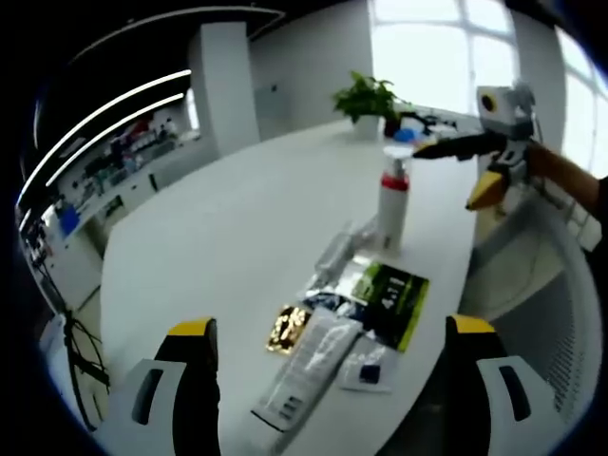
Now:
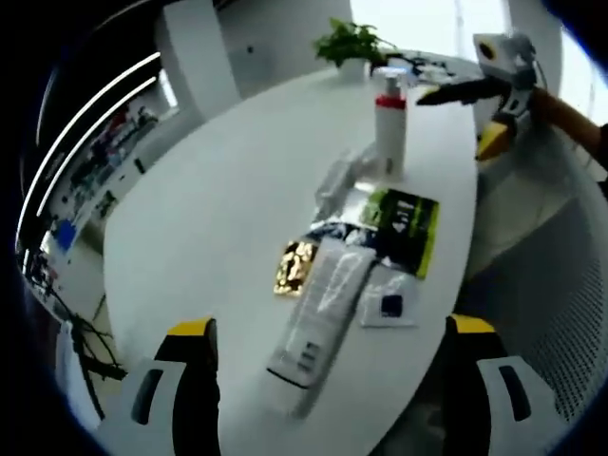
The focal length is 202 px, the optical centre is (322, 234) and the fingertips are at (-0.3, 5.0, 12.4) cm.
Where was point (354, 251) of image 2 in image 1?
[343, 323]
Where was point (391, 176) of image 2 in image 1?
[388, 250]
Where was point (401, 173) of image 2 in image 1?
[398, 247]
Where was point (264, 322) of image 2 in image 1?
[253, 371]
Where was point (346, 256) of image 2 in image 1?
[334, 329]
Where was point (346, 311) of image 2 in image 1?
[328, 373]
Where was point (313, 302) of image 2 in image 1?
[300, 363]
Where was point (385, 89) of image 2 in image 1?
[392, 169]
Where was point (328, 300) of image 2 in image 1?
[313, 363]
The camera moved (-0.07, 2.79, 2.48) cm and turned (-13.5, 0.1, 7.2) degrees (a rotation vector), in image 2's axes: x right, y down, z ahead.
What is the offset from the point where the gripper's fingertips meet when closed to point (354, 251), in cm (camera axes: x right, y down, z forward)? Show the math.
Same point in image 1: (343, 323)
Lens distortion: too large to triangulate
Depth by eye: about 21.2 cm
Right of the camera = (x - centre x) * depth / focal length = (354 - 322) * 21.2 / 202 = 3.4 cm
Down from the camera = (y - centre y) * depth / focal length = (251 - 234) * 21.2 / 202 = 1.8 cm
From the fingertips = (right, down, depth) - fingertips = (3.4, 1.8, 21.2) - (-0.3, 5.0, 12.4) = (3.7, -3.2, 8.8) cm
Between the fingers? no
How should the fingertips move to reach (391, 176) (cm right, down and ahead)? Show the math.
Same point in image 1: (388, 250)
Lens distortion: too large to triangulate
Depth by eye: about 27.5 cm
Right of the camera: about 10.1 cm
Down from the camera: about -8.5 cm
From the fingertips = (right, down, depth) - fingertips = (10.1, -8.5, 27.5) - (-0.3, 5.0, 12.4) = (10.4, -13.5, 15.1) cm
Between the fingers? no
